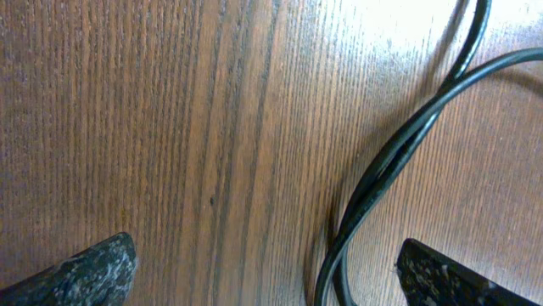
[INFO] camera range to the spot at pixel (467, 218) (cm): 14.5
[INFO] range to the spot at pixel (245, 284) (cm): 12.3
[INFO] the spot at pixel (319, 248) depth value (cm): 12.8
[INFO] closer one (the spot at pixel (78, 258), the spot at pixel (383, 42)): spot at pixel (78, 258)
[INFO] the spot at pixel (237, 144) depth estimate (cm): 11.4
